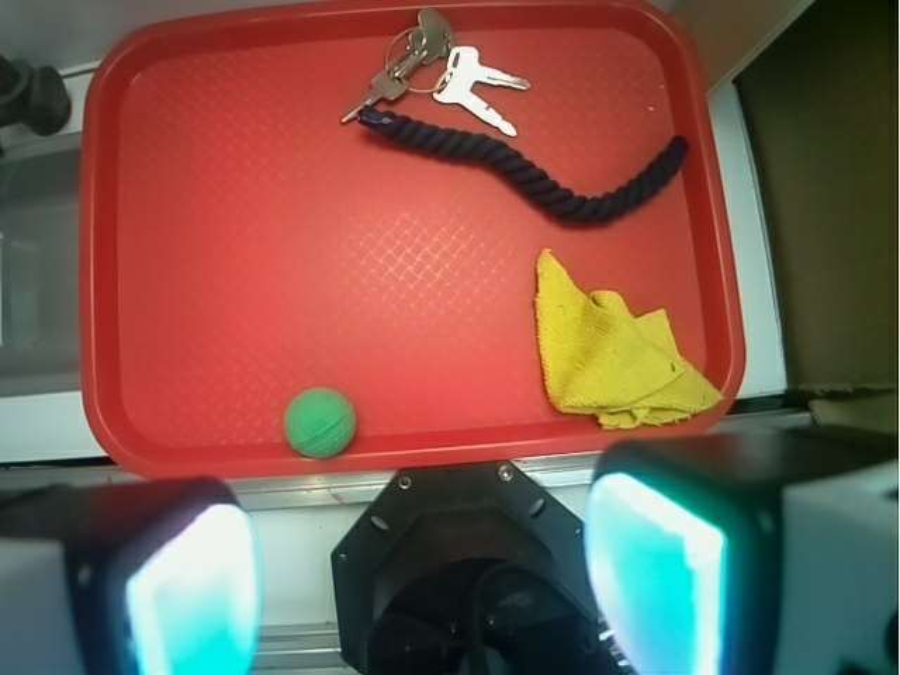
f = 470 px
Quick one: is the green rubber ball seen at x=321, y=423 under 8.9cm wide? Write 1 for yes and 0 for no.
1

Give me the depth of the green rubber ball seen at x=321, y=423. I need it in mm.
252mm.

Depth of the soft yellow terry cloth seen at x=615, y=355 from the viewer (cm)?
26.9cm.

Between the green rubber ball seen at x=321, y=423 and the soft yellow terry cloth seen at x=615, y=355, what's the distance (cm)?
17.2cm.

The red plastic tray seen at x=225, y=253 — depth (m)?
0.292m.

